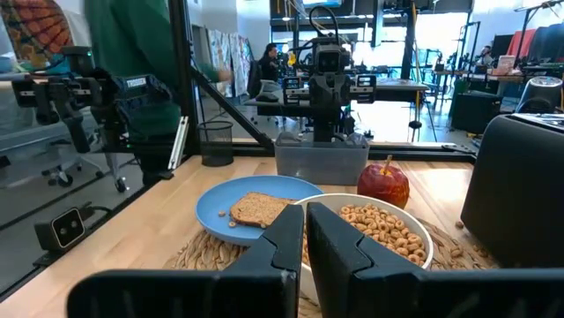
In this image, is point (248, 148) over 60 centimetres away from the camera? yes
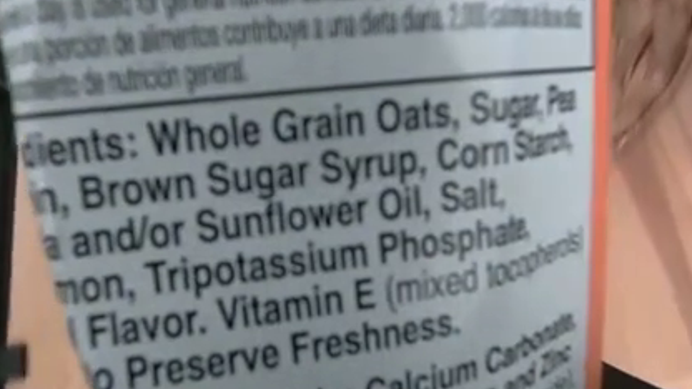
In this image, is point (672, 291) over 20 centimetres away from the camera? yes
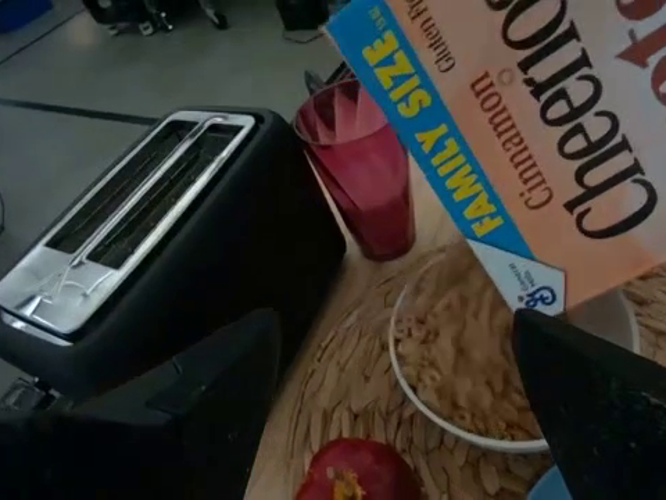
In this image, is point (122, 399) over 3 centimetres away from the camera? yes
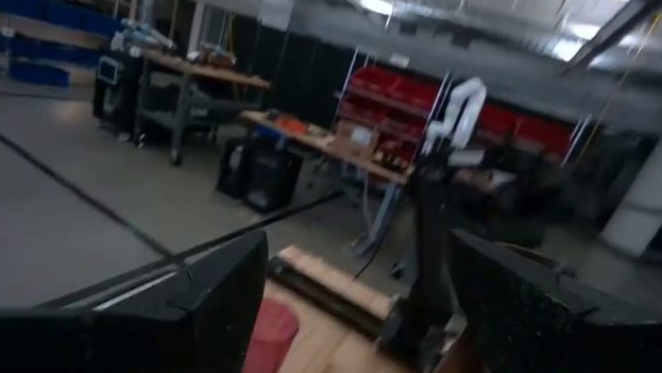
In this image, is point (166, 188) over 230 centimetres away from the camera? yes
